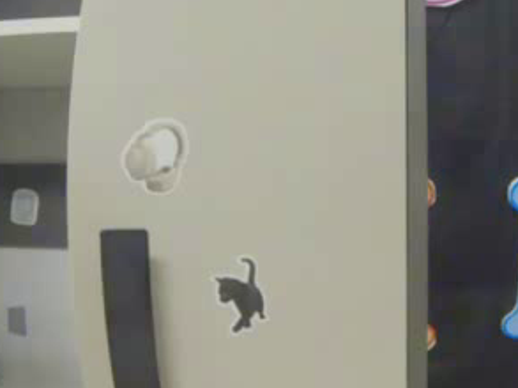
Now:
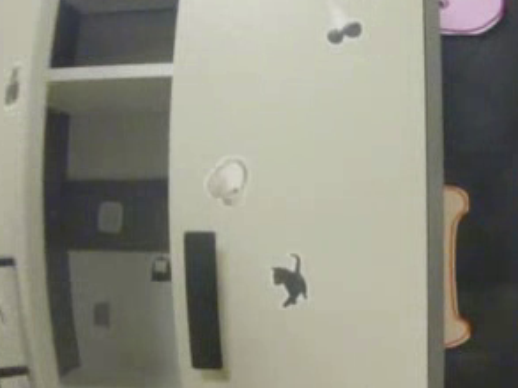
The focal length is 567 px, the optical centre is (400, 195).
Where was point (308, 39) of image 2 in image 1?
out of view
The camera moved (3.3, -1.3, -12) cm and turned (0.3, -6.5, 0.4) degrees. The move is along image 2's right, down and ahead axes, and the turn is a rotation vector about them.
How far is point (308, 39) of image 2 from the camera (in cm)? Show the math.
Same point in image 1: out of view, so can't triangulate
Depth ≈ 56.3 cm
